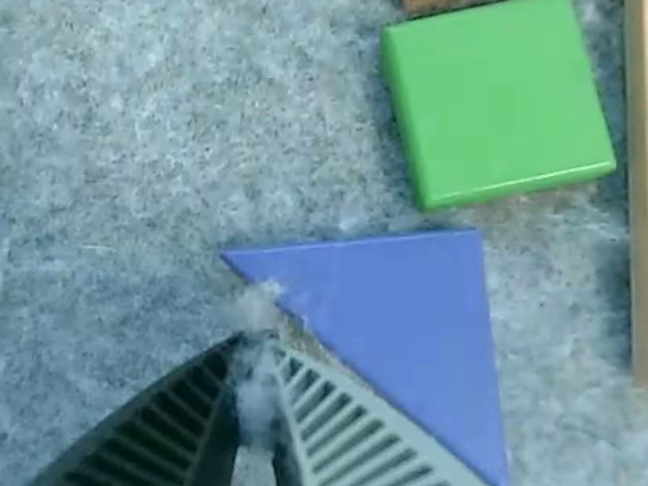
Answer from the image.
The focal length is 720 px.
Question: How far away from the viewer does the dark blue triangle at pixel 405,323 sit? Round it.
Answer: 13 cm

Question: How far away from the viewer does the green square at pixel 496,97 sit? Round it.
Answer: 13 cm

Question: Find the real distance, not the image one, between the dark blue triangle at pixel 405,323 and the green square at pixel 496,97. Round it.
Answer: 4 cm

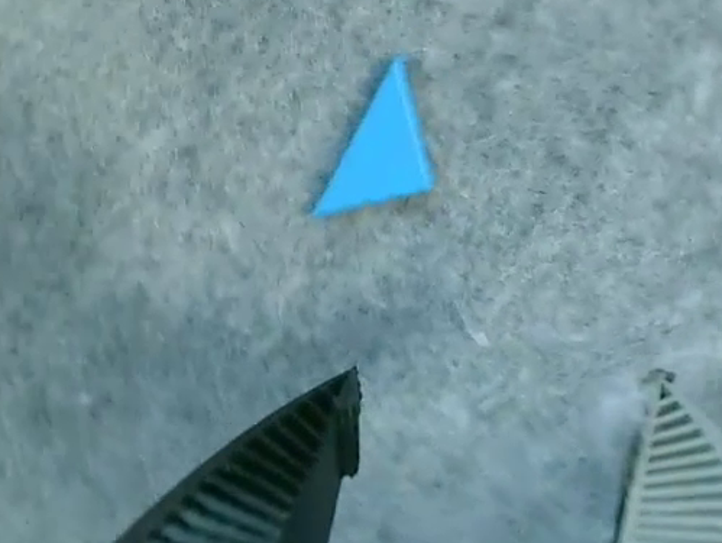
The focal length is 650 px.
Question: How far away from the viewer does the point at 104,229 sit? Round it.
Answer: 21 cm

Question: How far away from the viewer does the light-blue triangle at pixel 381,154 sit? Round it.
Answer: 17 cm

Question: Find the real distance, not the image one, between the light-blue triangle at pixel 381,154 and the point at 265,120. Round it.
Answer: 4 cm

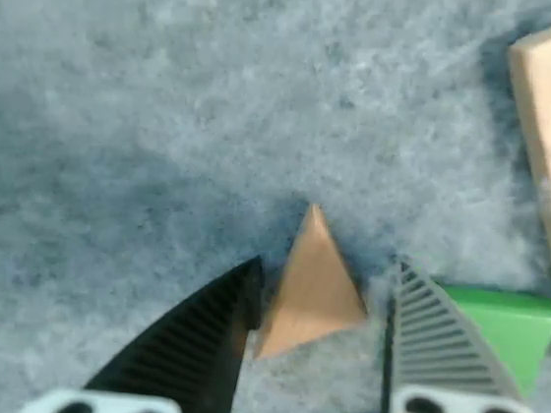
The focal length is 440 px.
Question: How far away from the viewer does the point at 328,42 sit? Round it.
Answer: 9 cm

Question: How far away from the viewer does the point at 100,398 sit? Round it.
Answer: 8 cm

Question: Find the real distance, not the image one, between the tan wooden triangle at pixel 308,287 and the point at 540,40. Round it.
Answer: 7 cm

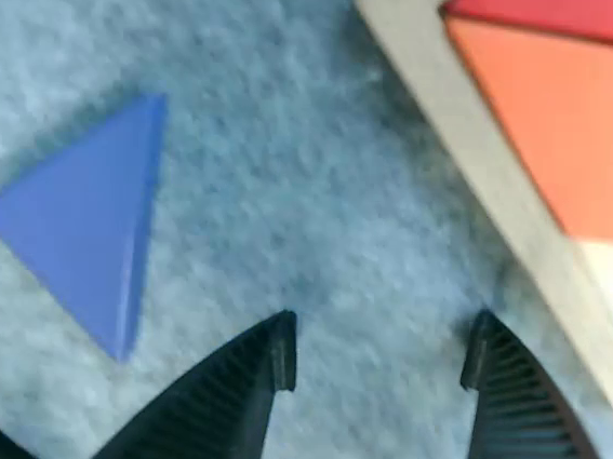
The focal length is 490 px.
Question: How far away from the viewer does the point at 574,23 sit? Round it.
Answer: 7 cm

Question: How far away from the viewer does the square wooden tray at pixel 476,138 sit? Round it.
Answer: 8 cm

Question: Find the real distance, not the image one, between the point at 442,193 and the point at 365,251. Round it.
Answer: 2 cm

